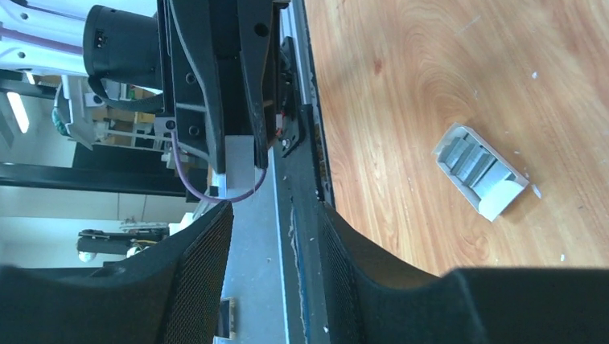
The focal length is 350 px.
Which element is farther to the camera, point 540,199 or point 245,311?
point 245,311

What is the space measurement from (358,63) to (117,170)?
4.537m

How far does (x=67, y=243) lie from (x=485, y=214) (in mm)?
4877

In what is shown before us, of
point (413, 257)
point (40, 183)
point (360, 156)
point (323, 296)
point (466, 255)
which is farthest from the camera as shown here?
point (40, 183)

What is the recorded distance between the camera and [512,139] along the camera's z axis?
0.223 metres

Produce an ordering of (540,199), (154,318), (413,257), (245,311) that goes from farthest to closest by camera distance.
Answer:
1. (245,311)
2. (413,257)
3. (540,199)
4. (154,318)

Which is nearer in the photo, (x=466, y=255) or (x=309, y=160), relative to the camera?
(x=466, y=255)

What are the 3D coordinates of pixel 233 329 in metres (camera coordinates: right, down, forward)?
(-0.144, 0.320, 0.702)

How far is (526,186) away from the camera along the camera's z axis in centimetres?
21.3

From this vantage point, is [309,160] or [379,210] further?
[309,160]

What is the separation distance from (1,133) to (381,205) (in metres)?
4.995

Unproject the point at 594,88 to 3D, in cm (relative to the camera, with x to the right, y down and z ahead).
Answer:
(15.2, -4.4, 18.6)

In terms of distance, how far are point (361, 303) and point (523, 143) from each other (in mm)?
206

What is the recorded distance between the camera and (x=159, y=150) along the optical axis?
4.899m

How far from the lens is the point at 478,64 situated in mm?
250

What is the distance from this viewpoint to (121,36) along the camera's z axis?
24.3 cm

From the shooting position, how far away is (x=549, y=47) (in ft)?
0.682

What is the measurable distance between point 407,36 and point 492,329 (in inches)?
12.97

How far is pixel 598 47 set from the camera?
7.33 inches

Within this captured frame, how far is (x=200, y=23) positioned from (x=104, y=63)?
4.80 inches

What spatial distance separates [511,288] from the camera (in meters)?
0.033

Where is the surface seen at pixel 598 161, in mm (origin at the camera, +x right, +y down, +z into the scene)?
(150, -6, 182)

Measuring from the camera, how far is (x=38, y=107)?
4.246m
